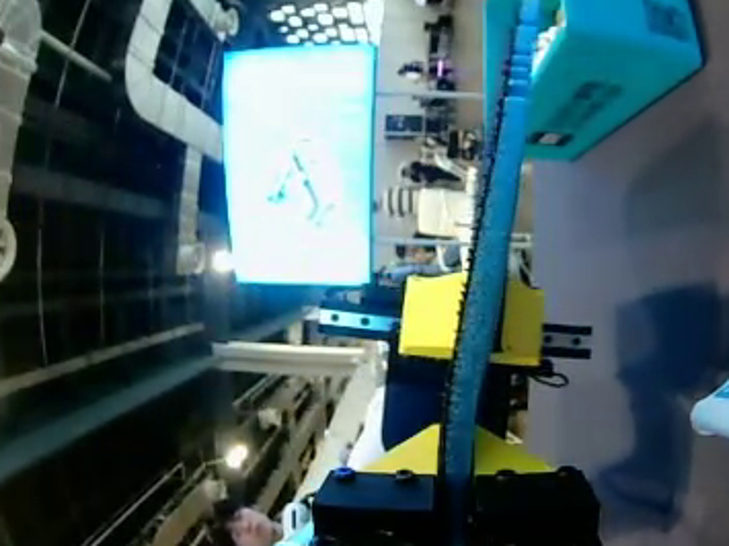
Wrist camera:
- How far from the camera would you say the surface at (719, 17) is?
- 0.7 feet
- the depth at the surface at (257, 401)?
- 25.0 feet
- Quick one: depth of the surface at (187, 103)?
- 19.1 feet
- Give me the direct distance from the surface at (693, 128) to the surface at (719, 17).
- 0.4 feet
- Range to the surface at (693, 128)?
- 1.0 feet
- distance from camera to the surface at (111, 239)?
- 16.1 feet
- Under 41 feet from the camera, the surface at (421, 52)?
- yes
